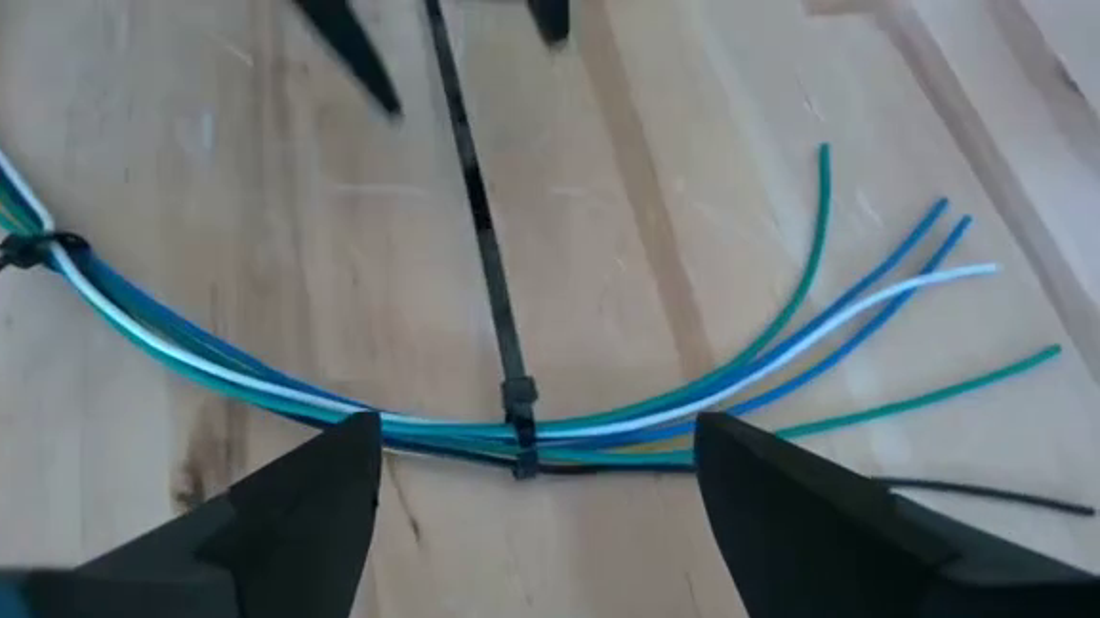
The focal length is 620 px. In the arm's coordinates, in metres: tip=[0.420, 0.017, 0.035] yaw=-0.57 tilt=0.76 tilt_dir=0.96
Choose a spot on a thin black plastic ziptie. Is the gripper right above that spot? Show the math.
Thin black plastic ziptie: pixel (488, 248)
Going straight down, the gripper lands at: (523, 489)
Gap right in the image ≈ -0.009 m
Gap up in the image ≈ 0.067 m
Image right, in the arm's axes = (cos(yaw), sin(yaw)) = (cos(-0.57), sin(-0.57)) = (0.842, -0.540)
Image up, in the arm's axes = (-sin(yaw), cos(yaw)) = (0.540, 0.842)
Move = gap right × image right + gap up × image up = -0.009 × (0.842, -0.540) + 0.067 × (0.540, 0.842) = (0.029, 0.061) m
New position = tip + move = (0.420, 0.017) + (0.029, 0.061) = (0.449, 0.078) m
Distance to move = √(0.029² + 0.061²) = 0.068 m
Lined up (within 0.02 m)? 0.068 ≥ 0.02, so no
